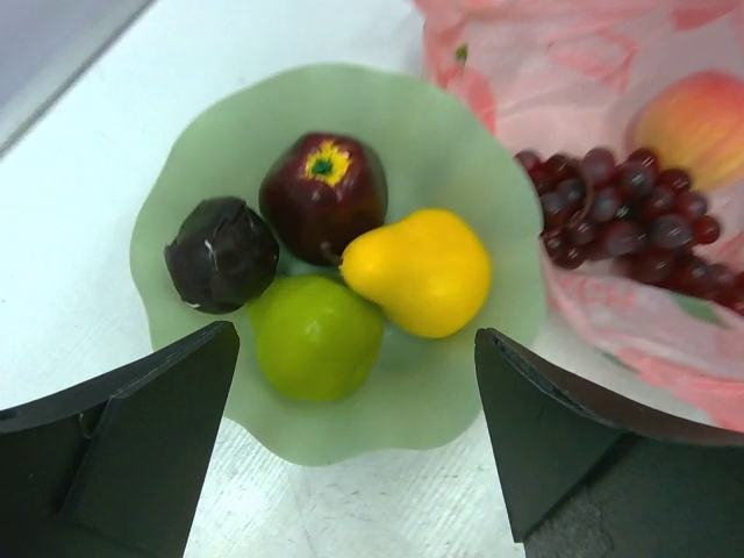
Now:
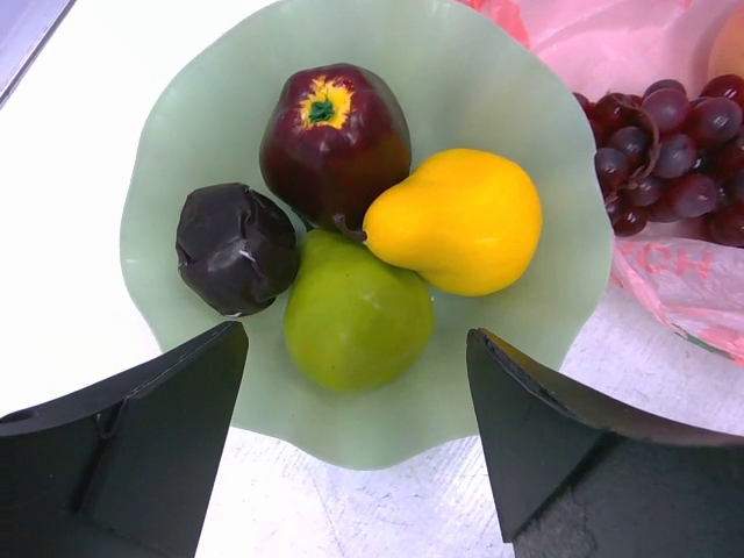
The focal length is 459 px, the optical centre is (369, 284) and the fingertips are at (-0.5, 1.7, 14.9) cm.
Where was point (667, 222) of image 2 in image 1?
[600, 260]
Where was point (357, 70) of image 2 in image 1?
[358, 143]
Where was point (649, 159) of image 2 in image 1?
[584, 205]
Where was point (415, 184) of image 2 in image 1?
[390, 233]
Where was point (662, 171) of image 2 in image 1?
[594, 216]
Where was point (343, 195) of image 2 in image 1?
[323, 236]
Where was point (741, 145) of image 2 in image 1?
[653, 202]
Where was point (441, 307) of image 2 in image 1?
[393, 340]
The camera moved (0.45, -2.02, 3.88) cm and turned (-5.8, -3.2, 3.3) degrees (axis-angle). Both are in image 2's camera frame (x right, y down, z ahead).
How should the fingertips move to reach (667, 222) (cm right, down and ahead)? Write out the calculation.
Match in image 1: (600, 260)
Lens distortion: small
Without the rotation = (600, 260) rotated by (5.8, 3.2, -3.3) degrees = (633, 197)
Parallax in x = 633 - 667 = -34 px
Pixels from centre = 633 - 369 = 264 px
Depth = (focal length * move right - pixels from centre * move ahead) / parallax = (459 * 0.45 - 264 * 3.88) / (-34) = (206.55 - 1024.32) / (-34) = -817.77 / (-34) = 24.1 cm
Right of the camera: about 15.9 cm
Down from the camera: about -3.3 cm
Offset = (right, down, depth) - fingertips = (15.9, -3.3, 24.1) - (-0.5, 1.7, 14.9) = (16.4, -5.0, 9.2) cm
Between the fingers? no
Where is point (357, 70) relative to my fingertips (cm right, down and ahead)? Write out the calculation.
Match in image 1: (358, 143)
Lens distortion: too large to triangulate
Estimated depth: about 19.4 cm
Right of the camera = (x - centre x) * depth / focal length = (357 - 369) * 19.4 / 459 = -0.5 cm
Down from the camera = (y - centre y) * depth / focal length = (70 - 284) * 19.4 / 459 = -9.0 cm
Offset = (right, down, depth) - fingertips = (-0.5, -9.0, 19.4) - (-0.5, 1.7, 14.9) = (0.0, -10.7, 4.5) cm
Between the fingers? no
